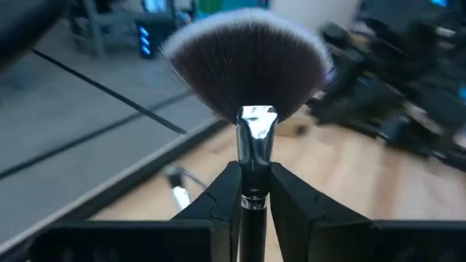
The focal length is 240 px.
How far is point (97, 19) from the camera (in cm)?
280.4
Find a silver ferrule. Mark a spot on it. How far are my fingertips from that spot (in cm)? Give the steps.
Where the fingertips would meet: pixel (256, 174), depth ~ 11.0 cm
Silver ferrule: pixel (258, 116), depth ~ 10.1 cm
Forward = object depth - fingertip depth = 10.1 - 11.0 = -0.9 cm
Right of the fingertips ~ 0.0 cm
Down from the fingertips ~ -2.6 cm
Total distance = sqrt(forward**2 + right**2 + down**2) = sqrt((-0.9)**2 + 0.0**2 + (-2.6)**2) = 2.8 cm
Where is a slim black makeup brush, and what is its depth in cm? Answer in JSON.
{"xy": [251, 61], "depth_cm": 9.9}
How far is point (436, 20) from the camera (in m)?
0.232
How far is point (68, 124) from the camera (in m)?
1.885
